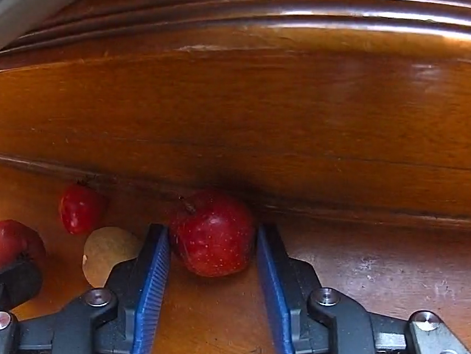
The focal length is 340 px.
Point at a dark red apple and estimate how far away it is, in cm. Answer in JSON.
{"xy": [212, 230], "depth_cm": 10.8}
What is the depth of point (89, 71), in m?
0.091
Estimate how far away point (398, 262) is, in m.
0.109
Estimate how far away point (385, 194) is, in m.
0.105
